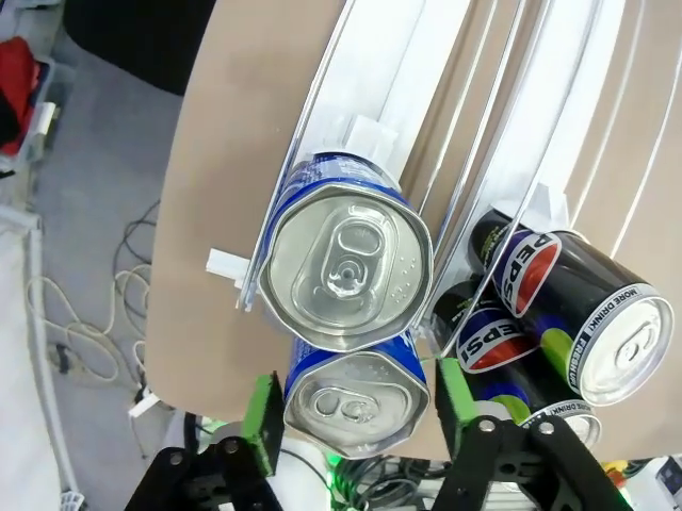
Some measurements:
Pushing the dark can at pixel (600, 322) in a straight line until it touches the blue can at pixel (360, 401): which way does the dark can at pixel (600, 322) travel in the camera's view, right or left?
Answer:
left
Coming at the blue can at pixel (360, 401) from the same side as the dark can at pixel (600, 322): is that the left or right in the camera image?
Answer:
right
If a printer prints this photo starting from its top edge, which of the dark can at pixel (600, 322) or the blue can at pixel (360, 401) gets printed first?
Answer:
the dark can
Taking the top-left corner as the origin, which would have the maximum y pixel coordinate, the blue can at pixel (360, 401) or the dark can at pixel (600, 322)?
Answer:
the blue can
